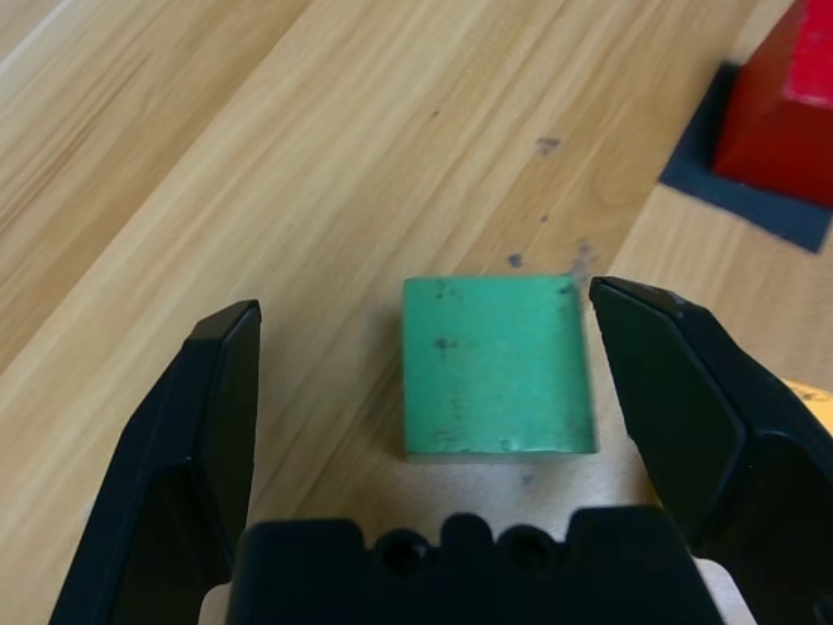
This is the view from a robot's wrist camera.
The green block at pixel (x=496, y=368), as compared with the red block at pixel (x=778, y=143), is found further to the left in the image.
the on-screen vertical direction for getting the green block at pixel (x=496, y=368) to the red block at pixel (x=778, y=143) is up
